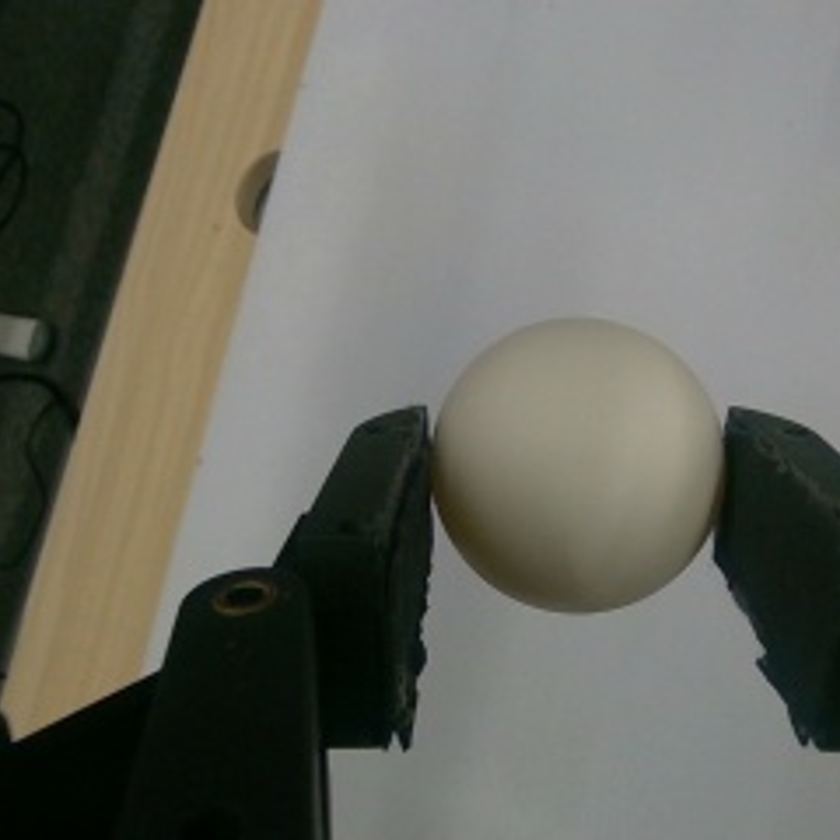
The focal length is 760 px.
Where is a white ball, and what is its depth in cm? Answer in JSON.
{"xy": [579, 428], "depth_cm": 8.7}
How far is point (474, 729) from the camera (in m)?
0.323
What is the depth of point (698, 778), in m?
0.295
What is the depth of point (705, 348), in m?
0.323
